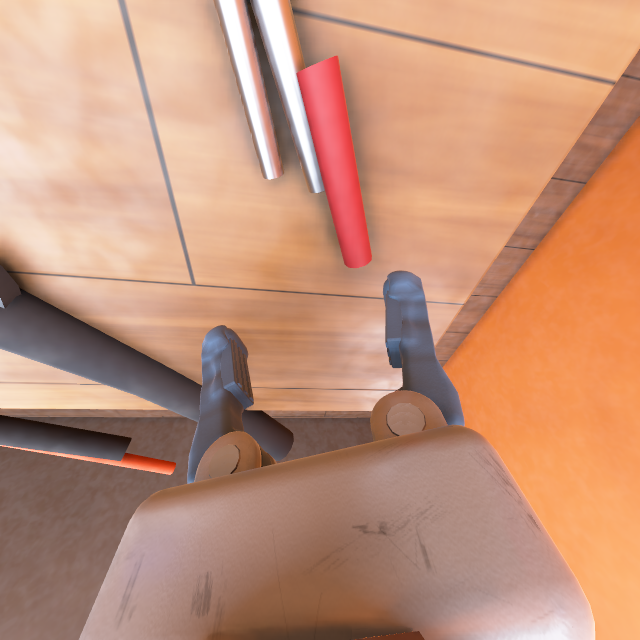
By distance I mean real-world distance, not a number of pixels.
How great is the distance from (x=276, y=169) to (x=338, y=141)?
29 mm

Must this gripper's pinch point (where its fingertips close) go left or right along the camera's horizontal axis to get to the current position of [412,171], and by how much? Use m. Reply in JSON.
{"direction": "right", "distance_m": 0.050}

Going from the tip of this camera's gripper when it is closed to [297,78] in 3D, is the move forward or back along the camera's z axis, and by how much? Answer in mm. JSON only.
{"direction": "back", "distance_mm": 36}

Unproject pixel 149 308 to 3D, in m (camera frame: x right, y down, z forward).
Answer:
(-0.117, -0.008, 0.169)

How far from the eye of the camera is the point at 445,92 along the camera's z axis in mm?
102

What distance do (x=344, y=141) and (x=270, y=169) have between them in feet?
0.108

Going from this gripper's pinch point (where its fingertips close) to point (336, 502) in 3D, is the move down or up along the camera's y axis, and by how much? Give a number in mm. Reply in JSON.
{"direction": "down", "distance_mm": 32}

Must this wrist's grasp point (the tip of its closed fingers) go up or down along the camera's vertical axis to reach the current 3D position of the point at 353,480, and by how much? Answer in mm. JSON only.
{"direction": "down", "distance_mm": 29}

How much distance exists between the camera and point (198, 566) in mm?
39

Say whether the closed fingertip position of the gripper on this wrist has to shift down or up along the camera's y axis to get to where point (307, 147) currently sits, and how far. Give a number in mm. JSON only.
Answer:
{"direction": "up", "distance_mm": 69}

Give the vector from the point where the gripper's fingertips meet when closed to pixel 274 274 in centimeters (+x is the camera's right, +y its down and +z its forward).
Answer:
(-2.4, -2.7, 3.3)

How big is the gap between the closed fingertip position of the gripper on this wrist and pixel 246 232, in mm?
60

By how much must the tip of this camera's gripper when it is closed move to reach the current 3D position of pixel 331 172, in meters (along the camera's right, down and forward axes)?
(0.010, -0.060, -0.020)

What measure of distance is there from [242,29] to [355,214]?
70 mm

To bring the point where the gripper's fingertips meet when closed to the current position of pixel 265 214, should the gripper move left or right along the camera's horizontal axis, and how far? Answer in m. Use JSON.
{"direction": "left", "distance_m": 0.024}

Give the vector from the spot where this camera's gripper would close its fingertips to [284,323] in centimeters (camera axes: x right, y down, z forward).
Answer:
(-2.2, 0.5, 6.3)

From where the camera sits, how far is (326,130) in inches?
3.65

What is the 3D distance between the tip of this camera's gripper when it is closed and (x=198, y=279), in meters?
0.082

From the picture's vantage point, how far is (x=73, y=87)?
9.4cm

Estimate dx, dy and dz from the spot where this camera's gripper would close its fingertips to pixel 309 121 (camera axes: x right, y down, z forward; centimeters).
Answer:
(0.1, -7.4, -2.9)
